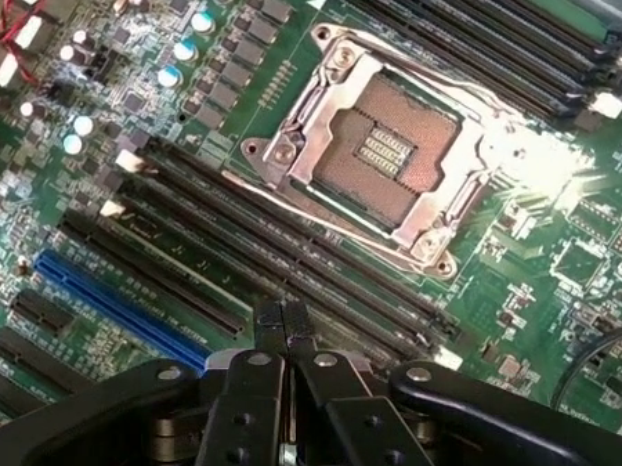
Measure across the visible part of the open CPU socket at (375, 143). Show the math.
Actual span ~ 8.3 cm
Endpoints: (295, 102), (480, 197)
Span in pixels = sqrt((480 - 295)**2 + (197 - 102)**2) = 208 px
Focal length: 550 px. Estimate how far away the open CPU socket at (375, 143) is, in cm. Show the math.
Distance from the camera = focal length * actual span / span in pixels = 550 * 8.3 / 208 = 21.9 cm
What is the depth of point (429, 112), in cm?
22.1
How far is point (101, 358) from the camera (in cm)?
23.8
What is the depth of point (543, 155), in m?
0.219
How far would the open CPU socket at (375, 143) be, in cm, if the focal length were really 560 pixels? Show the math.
Distance from the camera = focal length * actual span / span in pixels = 560 * 8.3 / 208 = 22.3 cm
